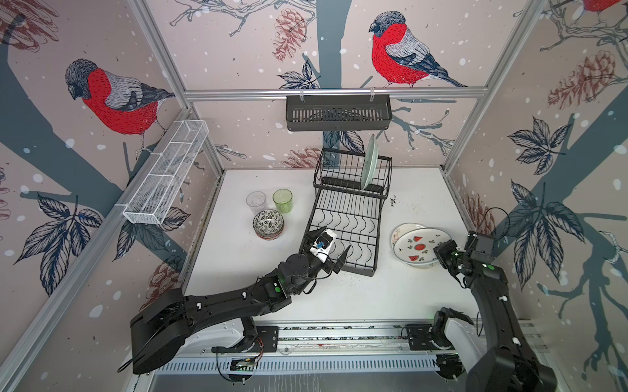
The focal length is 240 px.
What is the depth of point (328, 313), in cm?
81.3
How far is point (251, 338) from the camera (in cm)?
64.9
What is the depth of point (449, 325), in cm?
63.5
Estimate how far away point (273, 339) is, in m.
0.74
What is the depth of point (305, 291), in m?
0.67
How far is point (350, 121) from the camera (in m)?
1.07
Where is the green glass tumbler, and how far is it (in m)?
(283, 203), 0.990 m
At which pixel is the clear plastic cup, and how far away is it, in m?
(257, 201), 1.067 m
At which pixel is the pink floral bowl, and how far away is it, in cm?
(266, 221), 97.4 cm
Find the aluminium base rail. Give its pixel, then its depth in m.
(275, 348), 0.729 m
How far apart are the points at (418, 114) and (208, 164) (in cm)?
102.3
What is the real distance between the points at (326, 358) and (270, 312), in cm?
28.5
